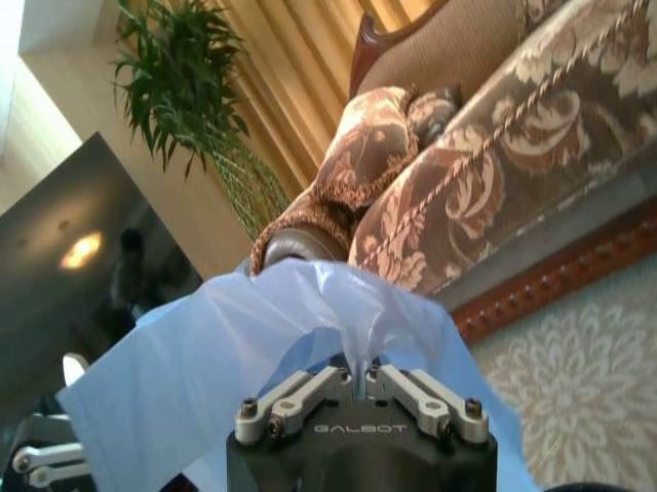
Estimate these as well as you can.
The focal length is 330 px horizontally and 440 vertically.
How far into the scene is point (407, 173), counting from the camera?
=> Roughly 0.86 metres
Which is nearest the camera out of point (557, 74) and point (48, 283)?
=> Point (557, 74)
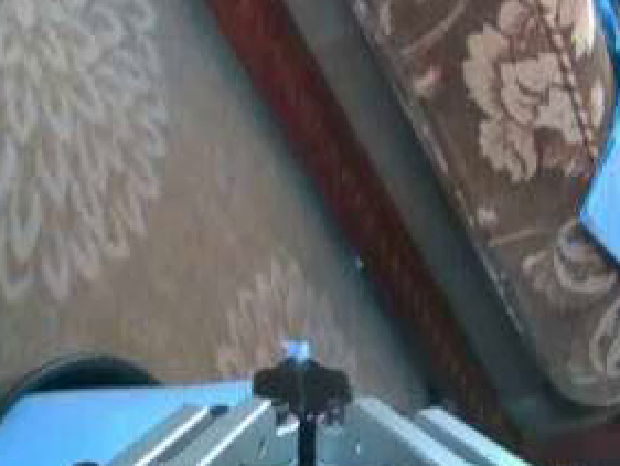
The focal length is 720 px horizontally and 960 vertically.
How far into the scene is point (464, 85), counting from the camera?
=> Roughly 0.81 metres
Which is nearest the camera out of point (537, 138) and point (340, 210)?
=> Point (537, 138)
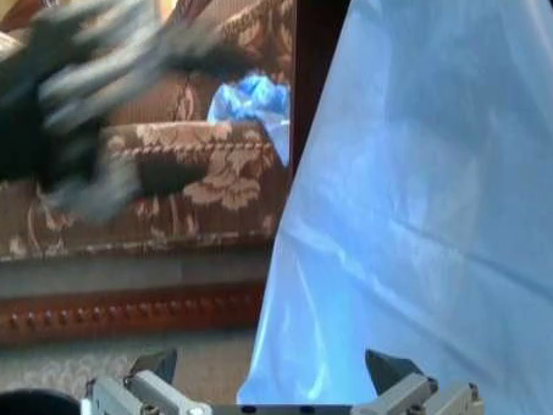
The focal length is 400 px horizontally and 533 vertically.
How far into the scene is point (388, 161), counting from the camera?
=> Roughly 0.31 metres
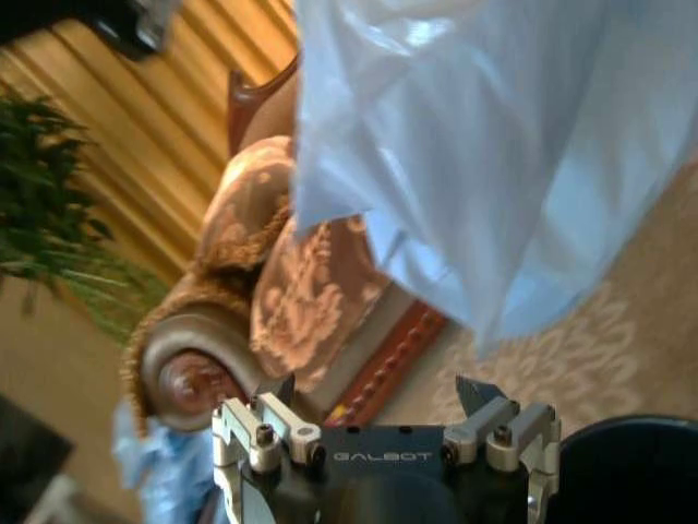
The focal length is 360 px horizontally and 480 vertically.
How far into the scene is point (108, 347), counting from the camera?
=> Roughly 2.09 metres
